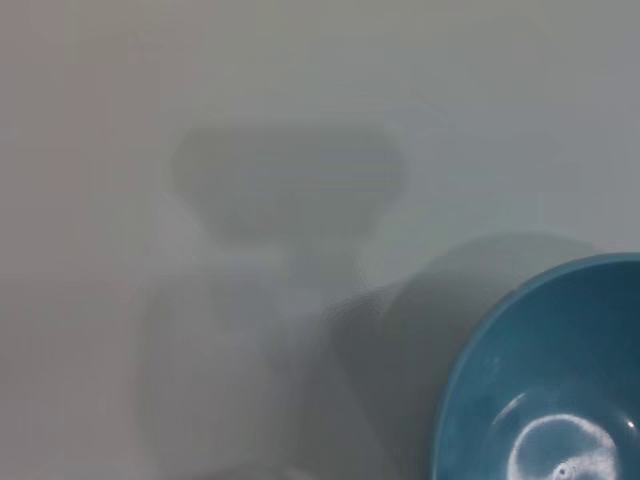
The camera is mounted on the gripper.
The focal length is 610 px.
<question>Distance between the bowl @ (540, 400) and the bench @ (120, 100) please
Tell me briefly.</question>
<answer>About 225 millimeters apart.</answer>
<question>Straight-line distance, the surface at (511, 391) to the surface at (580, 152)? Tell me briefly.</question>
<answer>I get 121 millimeters.</answer>
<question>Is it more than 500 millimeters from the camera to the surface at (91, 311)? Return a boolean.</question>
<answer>False</answer>
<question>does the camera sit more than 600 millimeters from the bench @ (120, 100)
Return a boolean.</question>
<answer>False</answer>
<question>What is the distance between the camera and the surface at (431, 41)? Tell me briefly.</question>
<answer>303 millimeters, roughly.</answer>
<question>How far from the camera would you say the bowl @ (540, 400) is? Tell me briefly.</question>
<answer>Maybe 249 millimeters.</answer>
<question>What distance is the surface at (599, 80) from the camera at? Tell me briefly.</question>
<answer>303 millimeters or so.</answer>
